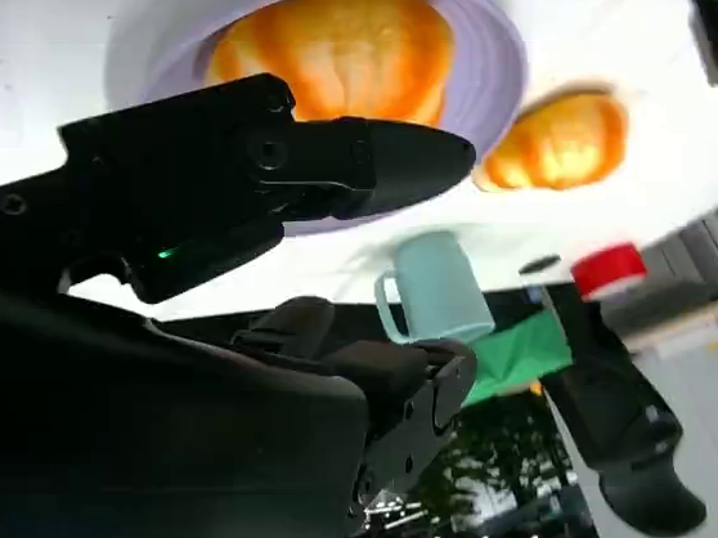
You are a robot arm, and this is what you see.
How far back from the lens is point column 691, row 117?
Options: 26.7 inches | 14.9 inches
14.9 inches

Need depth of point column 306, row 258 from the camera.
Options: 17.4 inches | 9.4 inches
17.4 inches

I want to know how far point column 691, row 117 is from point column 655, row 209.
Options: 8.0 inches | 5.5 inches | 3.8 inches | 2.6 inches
8.0 inches

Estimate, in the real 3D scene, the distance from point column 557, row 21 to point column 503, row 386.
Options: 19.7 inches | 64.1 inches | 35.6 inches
35.6 inches

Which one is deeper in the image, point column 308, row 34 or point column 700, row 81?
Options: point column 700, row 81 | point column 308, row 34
point column 700, row 81

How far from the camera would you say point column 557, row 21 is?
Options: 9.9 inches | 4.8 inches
9.9 inches

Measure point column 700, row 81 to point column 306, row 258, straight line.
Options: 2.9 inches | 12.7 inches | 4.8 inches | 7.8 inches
12.7 inches

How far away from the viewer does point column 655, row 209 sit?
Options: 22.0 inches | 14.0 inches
22.0 inches

